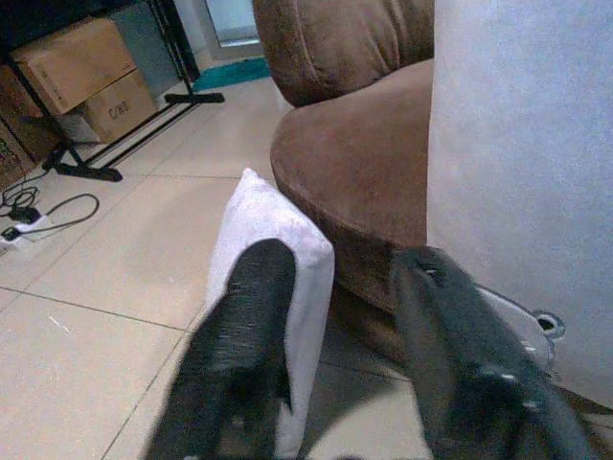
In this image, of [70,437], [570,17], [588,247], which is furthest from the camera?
[70,437]

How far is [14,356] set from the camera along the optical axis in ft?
2.837

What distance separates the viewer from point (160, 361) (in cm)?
77.9

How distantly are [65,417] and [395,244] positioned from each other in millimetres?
715

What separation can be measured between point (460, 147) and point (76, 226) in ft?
4.256

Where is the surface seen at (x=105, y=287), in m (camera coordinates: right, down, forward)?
(-0.519, 0.143, 0.977)

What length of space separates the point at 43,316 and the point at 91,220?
0.381 meters

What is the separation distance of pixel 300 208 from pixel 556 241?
34.1 cm

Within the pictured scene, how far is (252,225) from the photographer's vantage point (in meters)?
0.483

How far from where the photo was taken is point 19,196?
57.87 inches

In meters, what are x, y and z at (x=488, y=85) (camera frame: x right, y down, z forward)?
(0.093, -0.077, 0.207)

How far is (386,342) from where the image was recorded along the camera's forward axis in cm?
59.1

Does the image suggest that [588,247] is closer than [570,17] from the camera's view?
No

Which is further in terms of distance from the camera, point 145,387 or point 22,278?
point 22,278

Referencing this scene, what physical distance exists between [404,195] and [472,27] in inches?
8.45

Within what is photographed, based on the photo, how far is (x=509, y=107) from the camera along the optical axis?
0.659ft

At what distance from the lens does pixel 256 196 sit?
1.724ft

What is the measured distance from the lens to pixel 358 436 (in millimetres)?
598

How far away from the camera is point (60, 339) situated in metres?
0.874

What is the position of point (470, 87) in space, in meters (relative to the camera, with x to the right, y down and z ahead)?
(0.088, -0.080, 0.218)

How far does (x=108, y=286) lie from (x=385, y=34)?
2.799 feet

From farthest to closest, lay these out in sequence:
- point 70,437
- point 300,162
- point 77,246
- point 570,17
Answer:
point 77,246 > point 70,437 > point 300,162 > point 570,17
